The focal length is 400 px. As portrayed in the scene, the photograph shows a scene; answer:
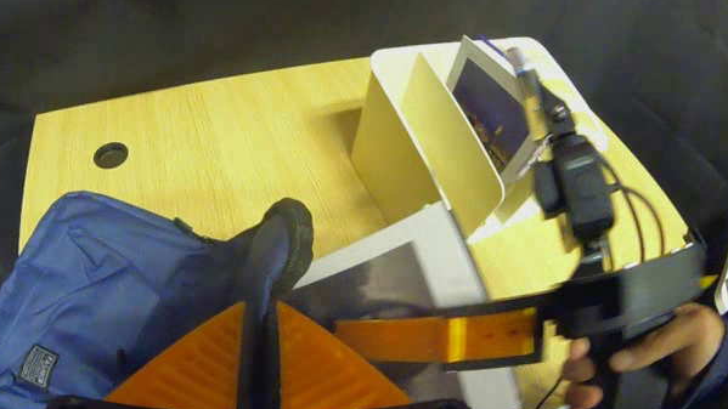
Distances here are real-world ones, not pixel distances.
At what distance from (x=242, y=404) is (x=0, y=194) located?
81.6cm

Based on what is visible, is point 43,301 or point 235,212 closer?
point 43,301

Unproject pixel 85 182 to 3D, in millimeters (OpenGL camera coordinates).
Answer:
(-406, 25, -466)

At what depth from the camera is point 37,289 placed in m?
0.265

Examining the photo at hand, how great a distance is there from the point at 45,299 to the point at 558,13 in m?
1.197

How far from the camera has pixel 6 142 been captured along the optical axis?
472 millimetres

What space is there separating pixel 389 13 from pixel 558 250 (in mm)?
538

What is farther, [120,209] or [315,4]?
[315,4]

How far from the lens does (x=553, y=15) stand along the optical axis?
0.825 m

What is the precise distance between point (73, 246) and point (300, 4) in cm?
49.9

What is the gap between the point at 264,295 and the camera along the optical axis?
0.147 meters

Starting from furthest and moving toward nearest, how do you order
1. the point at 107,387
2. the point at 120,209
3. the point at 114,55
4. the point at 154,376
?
the point at 114,55 → the point at 120,209 → the point at 107,387 → the point at 154,376

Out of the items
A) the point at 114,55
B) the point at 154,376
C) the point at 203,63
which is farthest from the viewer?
the point at 203,63

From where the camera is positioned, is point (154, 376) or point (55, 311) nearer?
point (154, 376)

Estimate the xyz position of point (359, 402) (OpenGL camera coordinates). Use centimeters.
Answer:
(0.3, -5.8, -8.9)

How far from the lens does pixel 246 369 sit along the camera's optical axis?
98 mm

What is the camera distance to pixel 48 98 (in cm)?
46.7

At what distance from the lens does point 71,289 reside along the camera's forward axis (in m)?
0.285

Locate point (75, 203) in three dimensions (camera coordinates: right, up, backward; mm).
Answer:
(-291, -9, -321)

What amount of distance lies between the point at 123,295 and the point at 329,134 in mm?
425

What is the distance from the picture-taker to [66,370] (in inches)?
9.45

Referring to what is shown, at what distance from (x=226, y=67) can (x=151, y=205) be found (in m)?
0.305

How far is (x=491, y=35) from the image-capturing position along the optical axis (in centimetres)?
80.0
